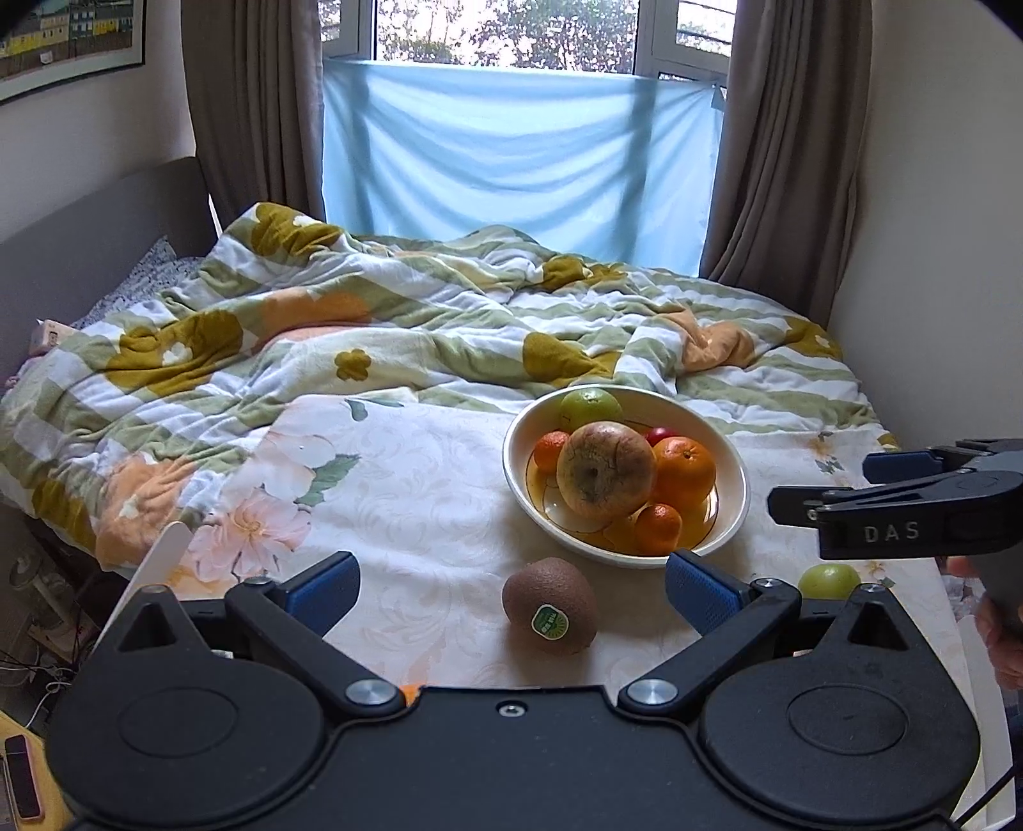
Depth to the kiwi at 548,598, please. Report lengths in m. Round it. Close to 0.26 m.
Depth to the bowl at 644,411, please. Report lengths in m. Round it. Close to 0.43 m.
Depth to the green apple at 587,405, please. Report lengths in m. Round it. Close to 0.38 m.
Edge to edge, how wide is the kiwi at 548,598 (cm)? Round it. About 5 cm.
